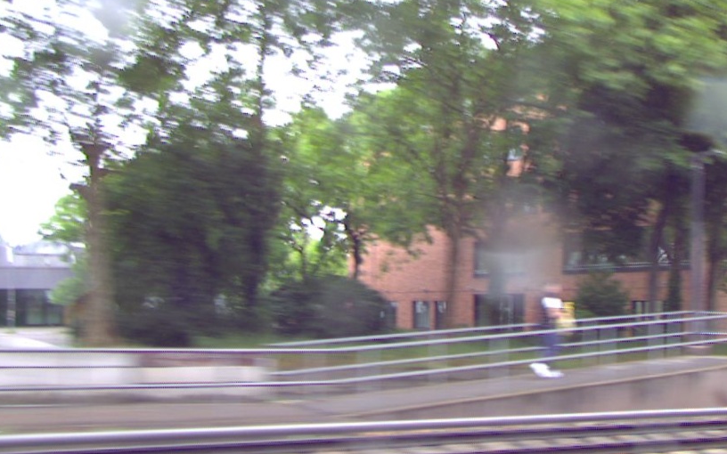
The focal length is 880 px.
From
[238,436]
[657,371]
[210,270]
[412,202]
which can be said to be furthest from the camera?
[412,202]

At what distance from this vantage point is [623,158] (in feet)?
76.7

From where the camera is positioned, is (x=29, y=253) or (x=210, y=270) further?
(x=29, y=253)

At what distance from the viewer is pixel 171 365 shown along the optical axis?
1293 cm

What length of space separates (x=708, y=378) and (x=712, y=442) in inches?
180

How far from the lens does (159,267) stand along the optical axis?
26.4 meters

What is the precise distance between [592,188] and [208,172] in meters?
10.9

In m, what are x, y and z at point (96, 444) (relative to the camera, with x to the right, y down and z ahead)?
(-2.91, 2.27, 9.30)

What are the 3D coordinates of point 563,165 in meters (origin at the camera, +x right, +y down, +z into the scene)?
(5.50, -1.60, 24.60)

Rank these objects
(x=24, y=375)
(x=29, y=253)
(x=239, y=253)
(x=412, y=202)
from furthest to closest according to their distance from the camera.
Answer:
(x=29, y=253) > (x=412, y=202) > (x=239, y=253) > (x=24, y=375)

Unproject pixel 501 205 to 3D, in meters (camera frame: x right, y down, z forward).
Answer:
(4.88, -0.70, 31.68)

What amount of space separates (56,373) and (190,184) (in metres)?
13.3

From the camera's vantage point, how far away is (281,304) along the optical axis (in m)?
25.7

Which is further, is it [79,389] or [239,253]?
[239,253]

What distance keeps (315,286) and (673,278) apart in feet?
56.7

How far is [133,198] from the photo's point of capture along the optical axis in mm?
25755

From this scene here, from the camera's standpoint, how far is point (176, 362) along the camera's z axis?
13.0 meters

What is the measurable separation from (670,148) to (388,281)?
4347cm

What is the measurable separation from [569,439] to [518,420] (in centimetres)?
267

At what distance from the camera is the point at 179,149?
1014 inches

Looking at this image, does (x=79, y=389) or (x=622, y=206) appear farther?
(x=622, y=206)

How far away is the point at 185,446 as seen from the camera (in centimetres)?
984

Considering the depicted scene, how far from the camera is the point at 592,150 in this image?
24.2m
